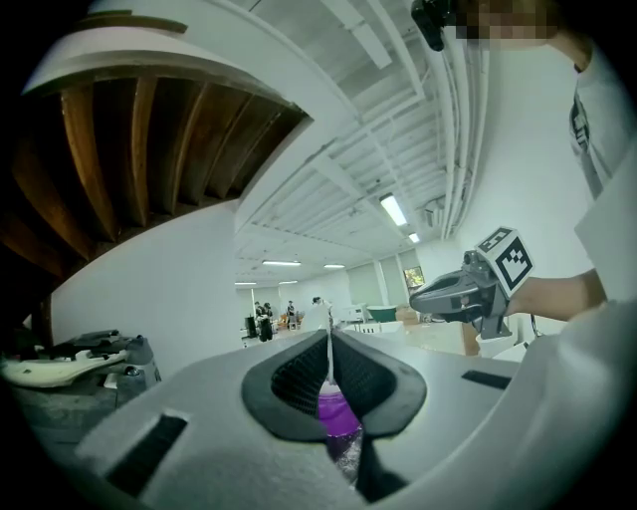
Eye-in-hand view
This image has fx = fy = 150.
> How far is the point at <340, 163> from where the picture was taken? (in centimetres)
~158.9 cm.
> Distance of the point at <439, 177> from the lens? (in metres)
~1.898 m.
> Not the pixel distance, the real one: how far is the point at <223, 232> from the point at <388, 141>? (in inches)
~80.0 in.
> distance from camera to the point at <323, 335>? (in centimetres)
~9.5 cm.
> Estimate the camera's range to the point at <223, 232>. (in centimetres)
~145.3 cm.
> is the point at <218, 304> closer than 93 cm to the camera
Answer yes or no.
No.
